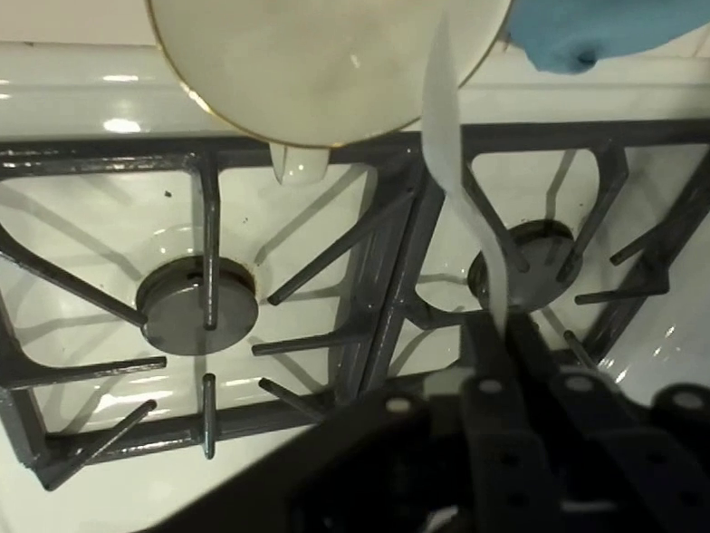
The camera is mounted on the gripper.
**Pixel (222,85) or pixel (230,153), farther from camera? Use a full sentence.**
In this photo, of pixel (222,85) and pixel (230,153), the more distant one is pixel (230,153).

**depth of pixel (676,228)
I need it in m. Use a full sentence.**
The depth of pixel (676,228) is 0.467 m.

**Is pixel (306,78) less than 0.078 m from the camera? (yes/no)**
no

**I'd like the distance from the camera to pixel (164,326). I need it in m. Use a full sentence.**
Pixel (164,326) has a depth from the camera of 0.385 m.

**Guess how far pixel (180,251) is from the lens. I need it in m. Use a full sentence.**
In camera coordinates, pixel (180,251) has a depth of 0.382 m.

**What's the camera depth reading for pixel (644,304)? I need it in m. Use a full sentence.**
Looking through the camera, pixel (644,304) is about 0.522 m away.

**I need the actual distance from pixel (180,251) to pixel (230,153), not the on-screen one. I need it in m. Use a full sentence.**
Between pixel (180,251) and pixel (230,153), the distance is 0.093 m.

